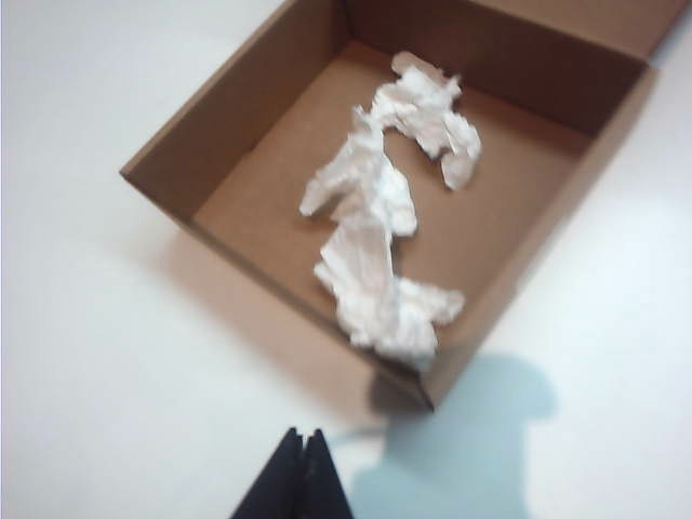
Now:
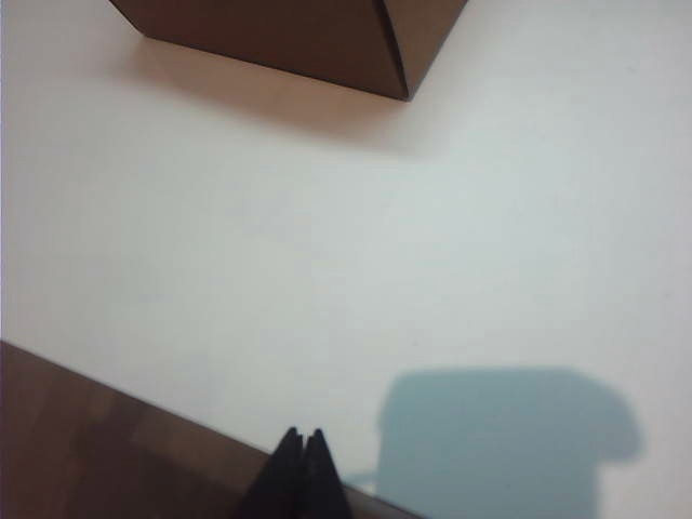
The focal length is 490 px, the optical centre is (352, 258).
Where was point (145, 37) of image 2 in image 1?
[181, 230]
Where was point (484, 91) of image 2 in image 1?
[509, 432]
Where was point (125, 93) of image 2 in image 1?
[155, 291]
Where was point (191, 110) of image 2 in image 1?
[219, 339]
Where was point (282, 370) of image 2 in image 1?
out of view
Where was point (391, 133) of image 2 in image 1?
[413, 447]
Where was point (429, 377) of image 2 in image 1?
out of view
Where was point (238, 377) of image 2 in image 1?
out of view
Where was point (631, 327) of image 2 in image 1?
out of view
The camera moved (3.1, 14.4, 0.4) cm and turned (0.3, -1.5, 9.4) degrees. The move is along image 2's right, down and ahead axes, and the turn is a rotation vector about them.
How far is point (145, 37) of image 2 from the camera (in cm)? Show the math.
Match in image 1: (181, 230)
Lens distortion: small
Corrected for the turn = (181, 230) rotated by (-0.3, 1.5, -9.4) degrees = (193, 260)
Disparity in y = 260 − 37 = 223 px
Pixels from centre = 260 − 258 = 2 px
Depth = (focal length × move down − pixels from centre × move ahead) ÷ disparity = (490 × 14.4 − 2 × 0.4) ÷ 223 = (7056 − 0.8) ÷ 223 = 7055.2 ÷ 223 = 31.6 cm
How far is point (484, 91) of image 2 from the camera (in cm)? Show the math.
Match in image 1: (509, 432)
Lens distortion: small
Corrected for the turn = (509, 432) rotated by (-0.3, 1.5, -9.4) degrees = (550, 407)
Disparity in y = 407 − 91 = 316 px
Pixels from centre = 407 − 258 = 149 px
Depth = (focal length × move down − pixels from centre × move ahead) ÷ disparity = (490 × 14.4 − 149 × 0.4) ÷ 316 = (7056 − 59.6) ÷ 316 = 6996.4 ÷ 316 = 22.1 cm
